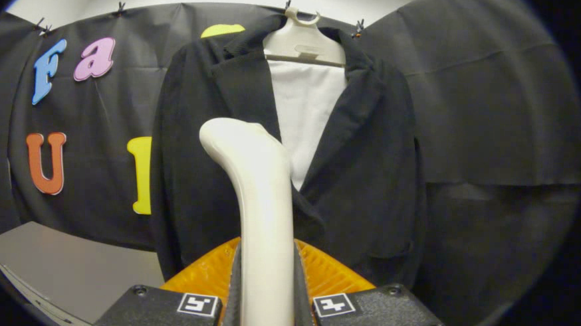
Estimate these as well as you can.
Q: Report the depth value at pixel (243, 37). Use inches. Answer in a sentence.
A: Along the camera's viewing axis, pixel (243, 37) is 9.6 inches out.
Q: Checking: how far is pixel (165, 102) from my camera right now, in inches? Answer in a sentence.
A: Pixel (165, 102) sits 9.4 inches from the camera.
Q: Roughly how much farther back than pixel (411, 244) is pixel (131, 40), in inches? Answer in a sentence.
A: Depth-wise, pixel (131, 40) exceeds pixel (411, 244) by 10.0 inches.
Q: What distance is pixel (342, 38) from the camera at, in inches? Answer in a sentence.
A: From the viewpoint of this photo, pixel (342, 38) is 11.8 inches away.
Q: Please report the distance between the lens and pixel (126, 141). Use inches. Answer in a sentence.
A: The photo places pixel (126, 141) at a depth of 23.4 inches.
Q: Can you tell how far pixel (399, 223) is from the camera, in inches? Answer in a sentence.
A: Measured from the camera, pixel (399, 223) is 11.3 inches away.
